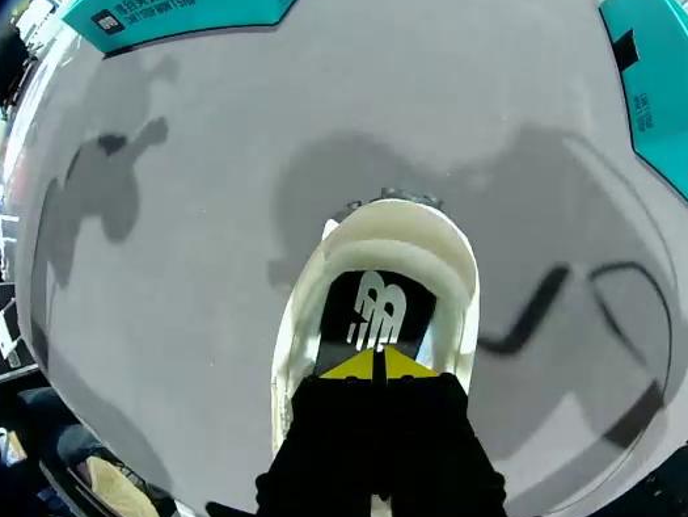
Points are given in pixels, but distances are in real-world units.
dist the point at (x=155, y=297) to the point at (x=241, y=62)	230 millimetres
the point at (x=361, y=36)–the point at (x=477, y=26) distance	118 millimetres
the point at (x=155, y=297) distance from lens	215 millimetres
